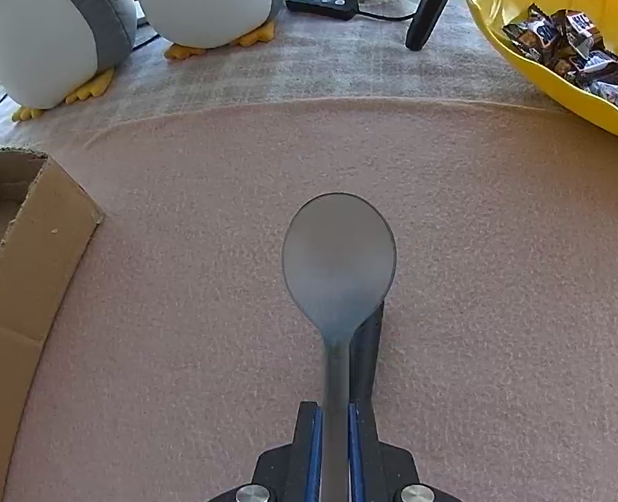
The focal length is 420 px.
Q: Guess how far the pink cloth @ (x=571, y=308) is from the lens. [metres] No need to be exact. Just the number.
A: 0.18
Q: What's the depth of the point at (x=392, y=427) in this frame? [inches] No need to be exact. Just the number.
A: 7
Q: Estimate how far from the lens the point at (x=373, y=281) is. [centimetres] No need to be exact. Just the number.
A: 13
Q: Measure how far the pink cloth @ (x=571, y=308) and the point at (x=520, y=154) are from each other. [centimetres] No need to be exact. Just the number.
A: 10
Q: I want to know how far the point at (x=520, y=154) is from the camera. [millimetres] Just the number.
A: 224
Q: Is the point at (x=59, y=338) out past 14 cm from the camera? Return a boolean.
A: true
